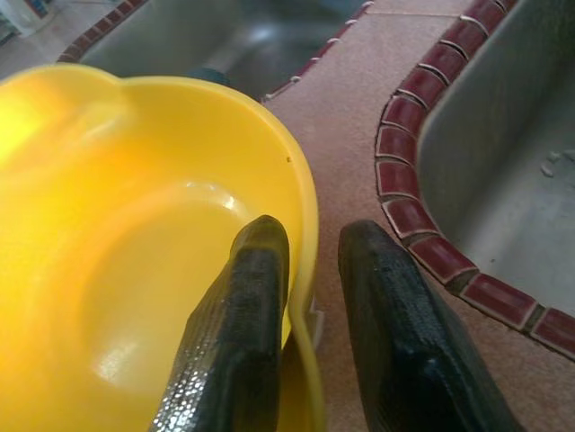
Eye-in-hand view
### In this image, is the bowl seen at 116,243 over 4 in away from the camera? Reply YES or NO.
YES

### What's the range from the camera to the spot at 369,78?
approx. 7.4 in

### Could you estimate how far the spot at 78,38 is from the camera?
approx. 19.0 in

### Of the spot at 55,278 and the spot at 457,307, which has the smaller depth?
the spot at 457,307

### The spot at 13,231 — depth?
approx. 6.0 in

